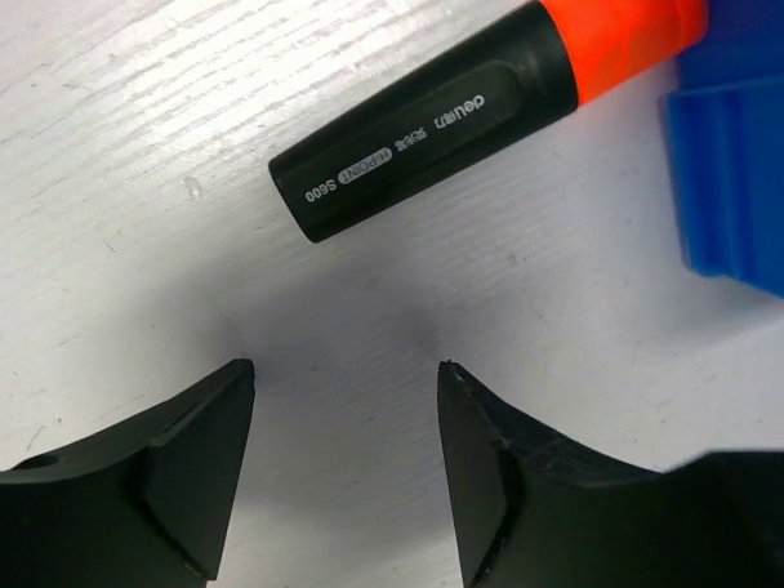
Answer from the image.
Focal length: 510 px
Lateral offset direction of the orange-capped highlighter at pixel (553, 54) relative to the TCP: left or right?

Right

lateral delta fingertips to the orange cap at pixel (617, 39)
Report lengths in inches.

Right by 2.4 in

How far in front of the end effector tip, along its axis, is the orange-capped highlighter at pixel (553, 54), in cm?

~3.3 cm

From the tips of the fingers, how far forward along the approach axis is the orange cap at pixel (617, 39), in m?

~0.036 m

